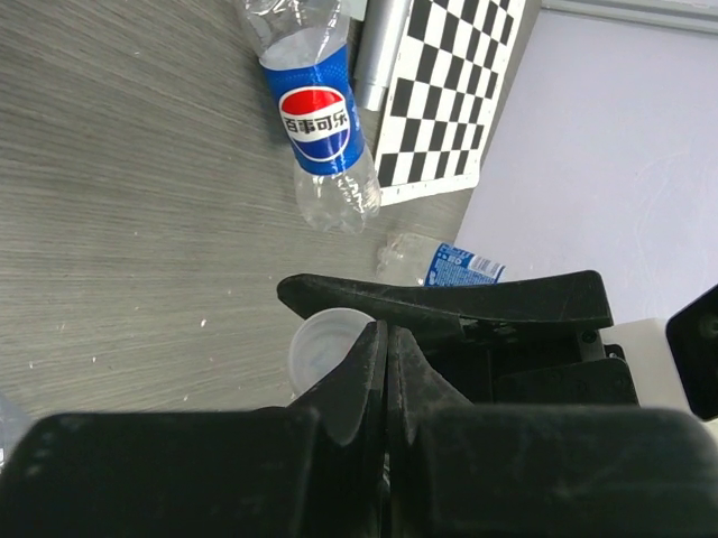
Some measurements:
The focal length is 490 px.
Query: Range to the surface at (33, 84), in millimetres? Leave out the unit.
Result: 216
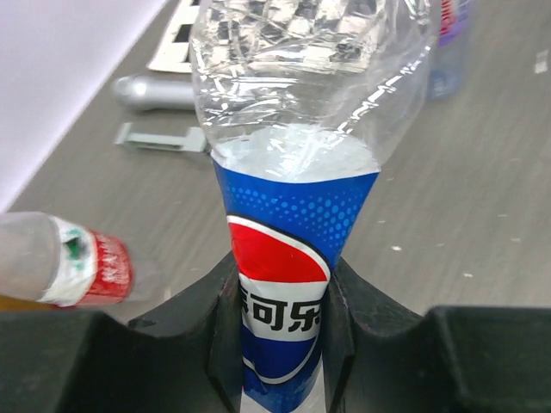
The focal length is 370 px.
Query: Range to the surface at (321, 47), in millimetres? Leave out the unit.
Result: 92
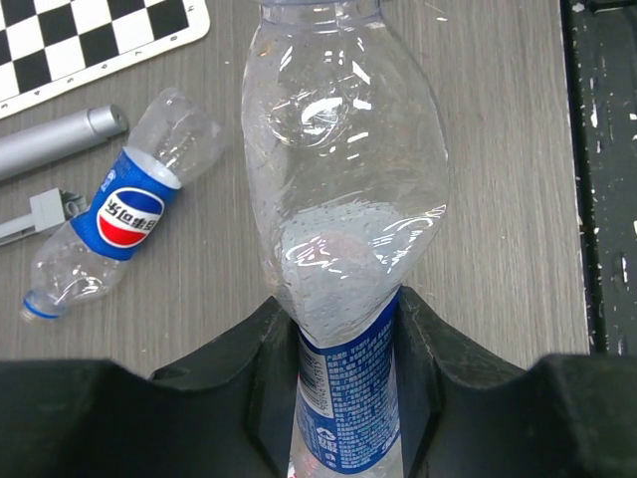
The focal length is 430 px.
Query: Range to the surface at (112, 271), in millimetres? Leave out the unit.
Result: 371
